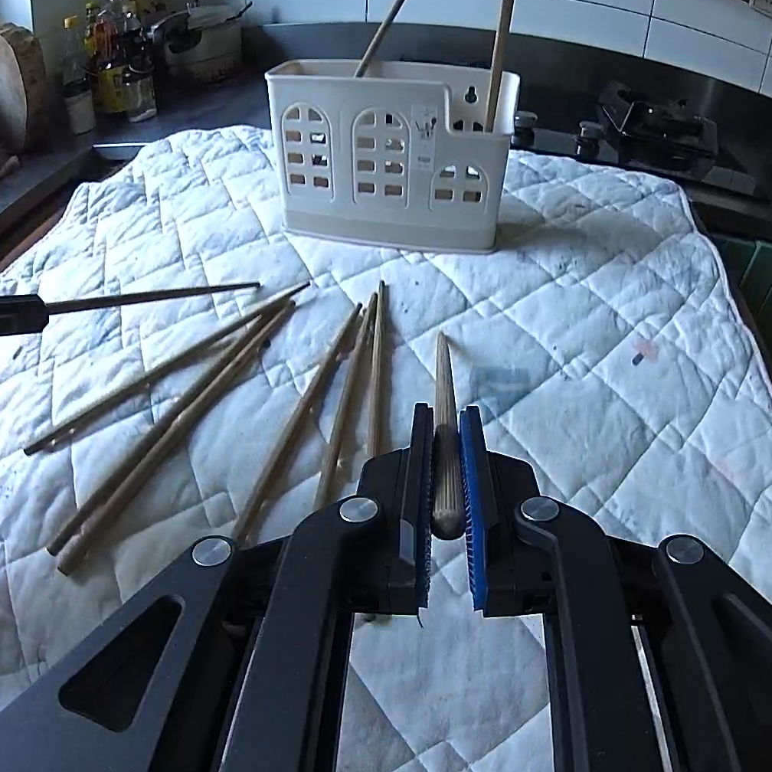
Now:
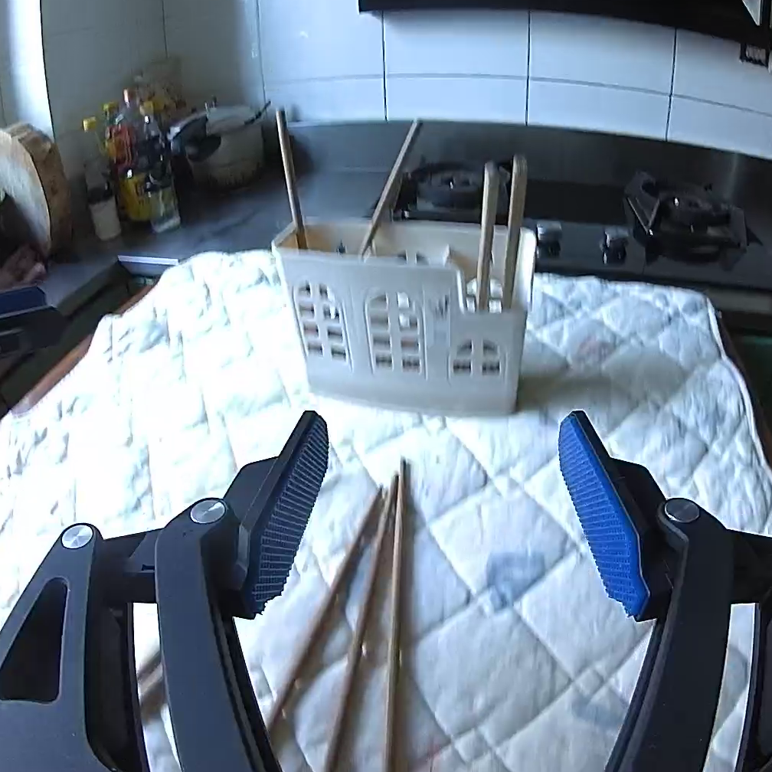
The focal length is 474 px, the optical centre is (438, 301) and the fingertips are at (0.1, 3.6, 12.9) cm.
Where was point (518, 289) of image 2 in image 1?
[500, 123]
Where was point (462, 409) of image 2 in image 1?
[441, 245]
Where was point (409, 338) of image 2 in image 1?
[393, 162]
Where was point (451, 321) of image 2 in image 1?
[436, 142]
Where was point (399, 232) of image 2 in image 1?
[388, 68]
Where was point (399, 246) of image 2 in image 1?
[389, 76]
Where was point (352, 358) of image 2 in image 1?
[335, 186]
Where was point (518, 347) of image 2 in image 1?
[498, 182]
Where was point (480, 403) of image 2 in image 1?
[459, 236]
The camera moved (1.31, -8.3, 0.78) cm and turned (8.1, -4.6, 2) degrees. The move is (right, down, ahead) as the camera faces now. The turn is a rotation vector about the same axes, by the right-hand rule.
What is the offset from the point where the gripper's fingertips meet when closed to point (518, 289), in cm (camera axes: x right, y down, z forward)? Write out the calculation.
Same point in image 1: (500, 123)
Lens distortion: too large to triangulate
Depth ≈ 35.3 cm
Right of the camera = (x − centre x) × depth / focal length = (518 − 438) × 35.3 / 474 = 6.0 cm
Down from the camera = (y − centre y) × depth / focal length = (289 − 301) × 35.3 / 474 = -0.9 cm
Offset = (right, down, depth) − fingertips = (6.0, -0.9, 35.3) − (0.1, 3.6, 12.9) = (5.9, -4.5, 22.4) cm
Between the fingers? no
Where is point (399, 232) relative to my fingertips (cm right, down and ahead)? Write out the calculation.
Same point in image 1: (388, 68)
Lens distortion: too large to triangulate
Depth ≈ 37.4 cm
Right of the camera = (x − centre x) × depth / focal length = (399 − 438) × 37.4 / 474 = -3.1 cm
Down from the camera = (y − centre y) × depth / focal length = (232 − 301) × 37.4 / 474 = -5.4 cm
Offset = (right, down, depth) − fingertips = (-3.1, -5.4, 37.4) − (0.1, 3.6, 12.9) = (-3.2, -9.0, 24.5) cm
Between the fingers? no
